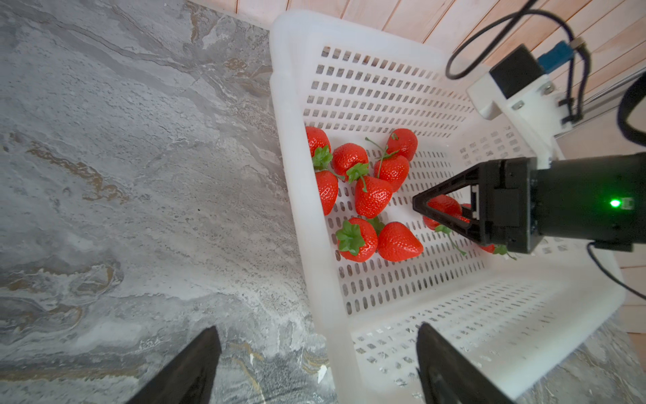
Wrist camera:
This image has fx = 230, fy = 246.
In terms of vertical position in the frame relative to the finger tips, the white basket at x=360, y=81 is further up.
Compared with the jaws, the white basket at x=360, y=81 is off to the right.
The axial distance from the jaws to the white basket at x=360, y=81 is 0.176 m.
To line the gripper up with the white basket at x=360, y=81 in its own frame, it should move 0.040 m to the right and 0.090 m up.
